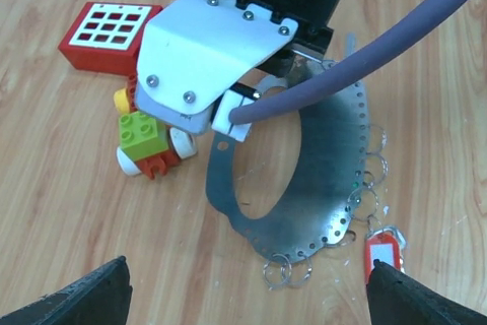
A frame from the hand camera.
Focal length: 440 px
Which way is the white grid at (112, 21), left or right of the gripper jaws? Left
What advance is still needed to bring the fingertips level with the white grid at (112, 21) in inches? 13.1 in
